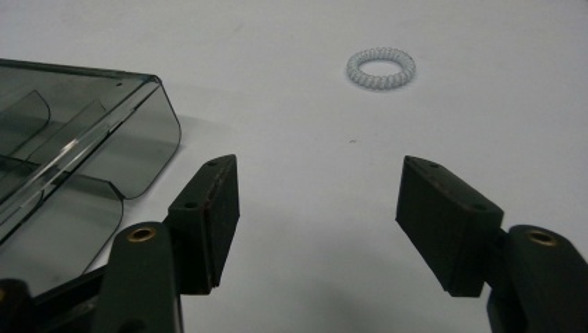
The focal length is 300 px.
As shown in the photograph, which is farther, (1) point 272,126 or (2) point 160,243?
(1) point 272,126

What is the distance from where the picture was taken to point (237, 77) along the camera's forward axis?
0.828 ft

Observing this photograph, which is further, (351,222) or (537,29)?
(537,29)

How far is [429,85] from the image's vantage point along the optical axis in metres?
0.221

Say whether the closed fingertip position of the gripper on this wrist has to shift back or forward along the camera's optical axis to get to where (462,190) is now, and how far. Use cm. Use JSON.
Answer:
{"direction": "back", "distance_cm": 3.5}

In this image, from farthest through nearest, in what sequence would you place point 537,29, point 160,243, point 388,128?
point 537,29
point 388,128
point 160,243

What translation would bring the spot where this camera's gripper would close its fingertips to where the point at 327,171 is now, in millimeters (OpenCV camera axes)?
(11, -4, 63)

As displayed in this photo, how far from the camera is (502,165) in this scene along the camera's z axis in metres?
0.166

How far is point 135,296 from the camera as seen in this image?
5.1 cm

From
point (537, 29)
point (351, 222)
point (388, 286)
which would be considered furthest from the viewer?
point (537, 29)

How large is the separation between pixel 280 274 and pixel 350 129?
0.340ft

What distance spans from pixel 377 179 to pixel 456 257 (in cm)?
9.7

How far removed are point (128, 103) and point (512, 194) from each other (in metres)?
0.206

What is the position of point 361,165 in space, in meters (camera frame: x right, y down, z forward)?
(0.039, 0.000, 0.175)

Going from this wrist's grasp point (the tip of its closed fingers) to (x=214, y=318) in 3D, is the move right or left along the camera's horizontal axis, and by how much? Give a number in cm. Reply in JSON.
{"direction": "left", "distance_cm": 4.2}

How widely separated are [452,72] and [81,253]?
26.8cm

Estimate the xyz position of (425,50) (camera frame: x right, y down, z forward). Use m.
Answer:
(0.112, -0.098, 0.254)

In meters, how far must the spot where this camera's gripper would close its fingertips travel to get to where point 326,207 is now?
0.049

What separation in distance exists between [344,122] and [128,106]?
0.424 feet

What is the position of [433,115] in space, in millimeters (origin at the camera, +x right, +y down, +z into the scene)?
(92, -33, 198)

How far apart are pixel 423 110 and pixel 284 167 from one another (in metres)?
0.103

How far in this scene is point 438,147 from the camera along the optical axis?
0.179 m

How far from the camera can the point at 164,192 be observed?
17.5 cm

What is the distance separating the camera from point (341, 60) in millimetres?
255

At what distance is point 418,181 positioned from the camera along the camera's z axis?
0.291 feet

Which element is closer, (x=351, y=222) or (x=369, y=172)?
(x=351, y=222)

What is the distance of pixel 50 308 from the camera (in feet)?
0.191
